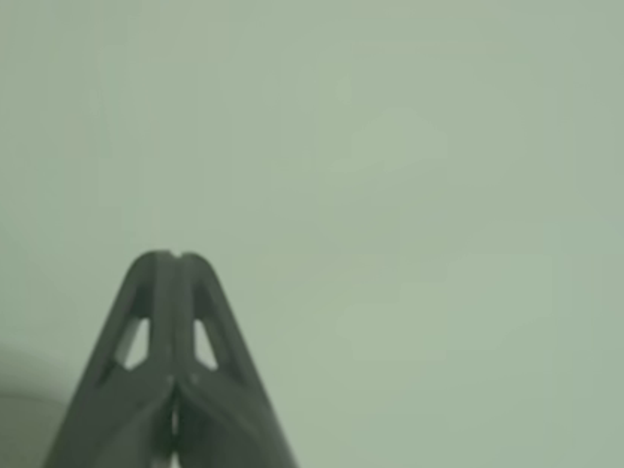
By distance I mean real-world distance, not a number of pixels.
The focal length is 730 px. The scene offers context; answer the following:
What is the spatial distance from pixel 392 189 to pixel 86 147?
26.2 cm

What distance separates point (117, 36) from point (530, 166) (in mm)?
346

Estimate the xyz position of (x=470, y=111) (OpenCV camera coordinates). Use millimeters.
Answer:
(122, -95, 600)

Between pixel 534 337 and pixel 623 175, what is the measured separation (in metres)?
0.173

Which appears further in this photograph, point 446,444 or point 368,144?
point 446,444

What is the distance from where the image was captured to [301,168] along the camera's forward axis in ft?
2.033

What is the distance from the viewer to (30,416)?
0.749m

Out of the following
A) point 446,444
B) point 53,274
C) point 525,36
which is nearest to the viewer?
point 525,36

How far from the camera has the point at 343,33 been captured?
56.3 cm

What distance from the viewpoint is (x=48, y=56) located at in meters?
0.553

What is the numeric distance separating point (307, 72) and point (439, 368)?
1.078ft

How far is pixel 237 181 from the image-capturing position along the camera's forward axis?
622mm

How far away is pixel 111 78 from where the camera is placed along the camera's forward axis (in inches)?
22.29

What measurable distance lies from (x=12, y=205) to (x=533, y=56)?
44.4 centimetres

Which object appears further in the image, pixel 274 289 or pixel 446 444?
pixel 446 444

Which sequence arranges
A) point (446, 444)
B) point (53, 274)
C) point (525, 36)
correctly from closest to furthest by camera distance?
point (525, 36) < point (53, 274) < point (446, 444)

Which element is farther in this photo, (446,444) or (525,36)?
(446,444)

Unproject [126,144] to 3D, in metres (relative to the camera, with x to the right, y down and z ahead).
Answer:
(-0.154, -0.076, 0.597)

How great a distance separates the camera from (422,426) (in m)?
0.779

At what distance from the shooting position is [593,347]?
72.8cm

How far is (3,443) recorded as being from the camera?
2.324 ft

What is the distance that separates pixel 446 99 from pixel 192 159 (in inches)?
8.13

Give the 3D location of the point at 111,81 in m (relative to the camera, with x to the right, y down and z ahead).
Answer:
(-0.158, -0.123, 0.567)
